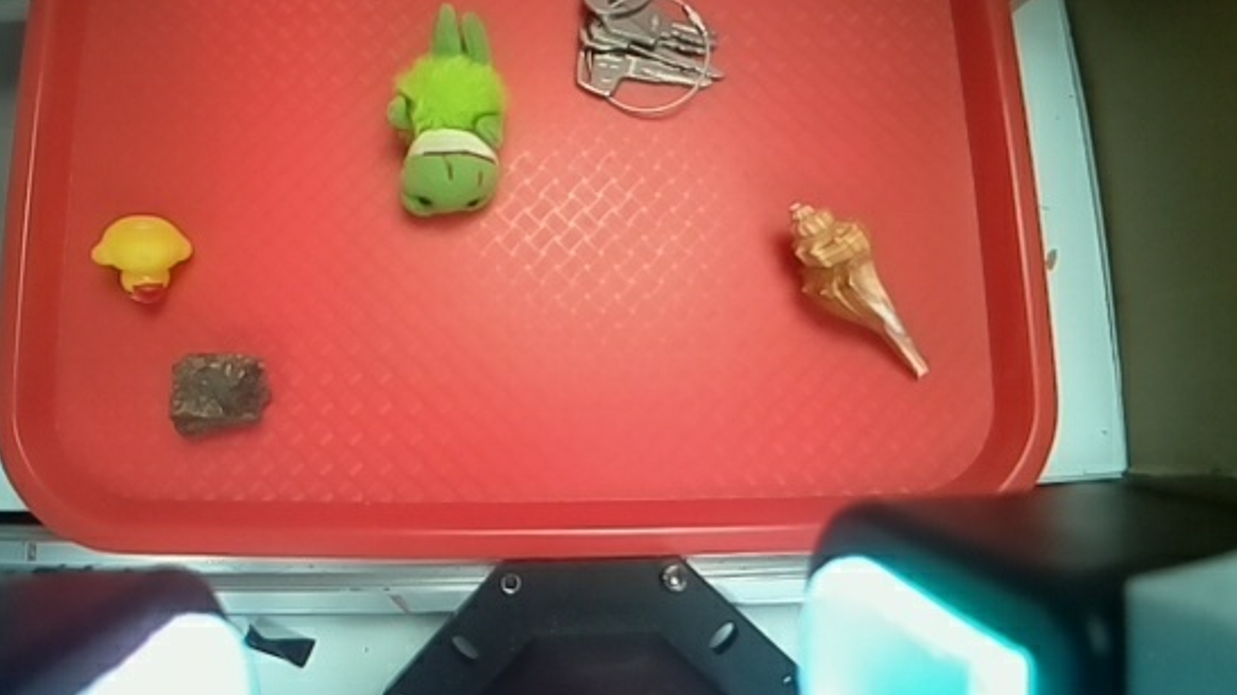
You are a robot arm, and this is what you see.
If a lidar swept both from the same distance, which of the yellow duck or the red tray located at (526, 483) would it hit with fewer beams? the yellow duck
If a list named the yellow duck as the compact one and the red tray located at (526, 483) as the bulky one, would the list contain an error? no
